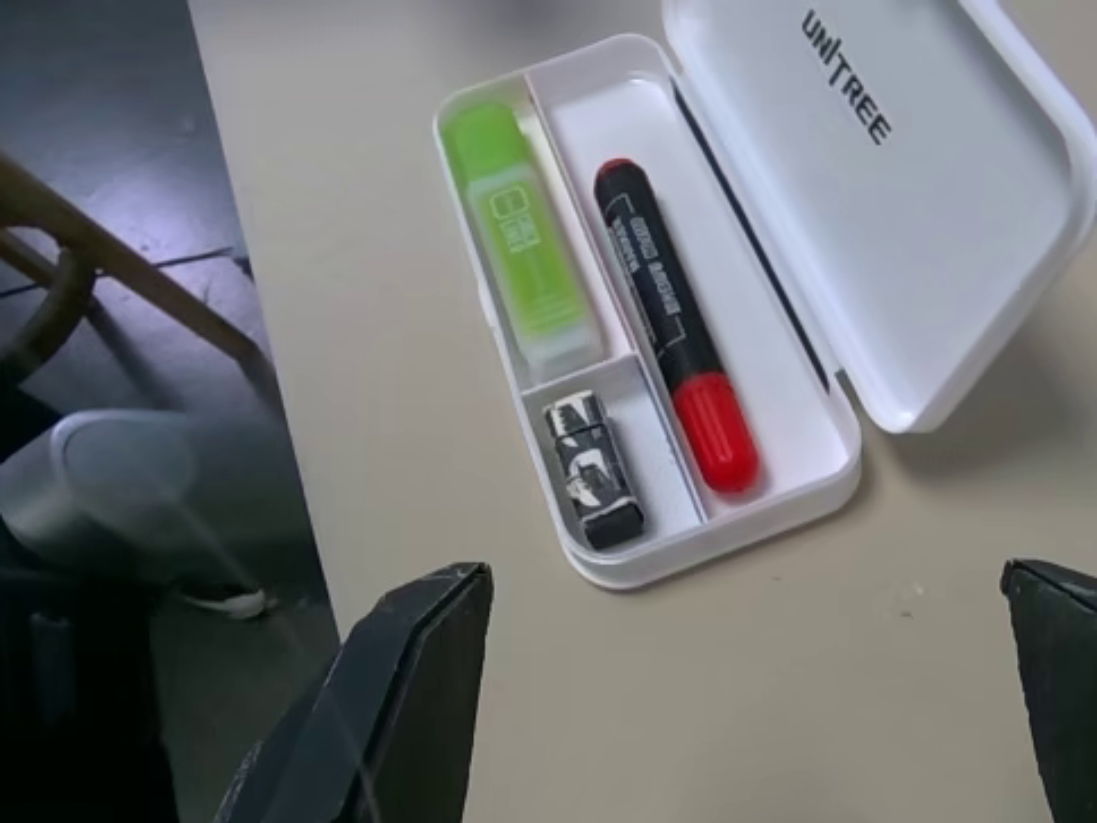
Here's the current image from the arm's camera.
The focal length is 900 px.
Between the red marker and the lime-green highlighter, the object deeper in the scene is the lime-green highlighter.
